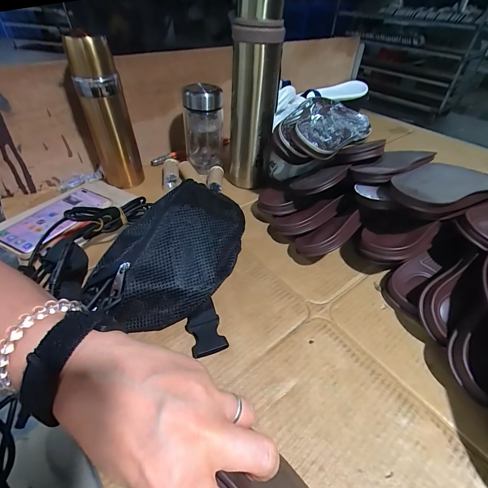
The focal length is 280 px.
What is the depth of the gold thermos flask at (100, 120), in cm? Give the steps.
Edge pixels: (81, 35), (132, 187)
Actual size ≈ 27.9 cm
Size in the image = sqrt((132 - 81)^2 + (187 - 35)^2) = 160 px
Distance from the camera = focal length * actual size / size in the image = 280 * 27.9 / 160 = 48.8 cm
